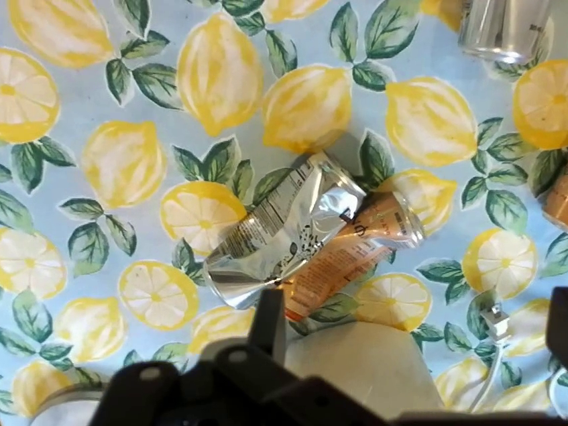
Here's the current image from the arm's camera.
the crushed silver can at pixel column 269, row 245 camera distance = 16 in
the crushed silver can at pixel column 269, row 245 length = 6 in
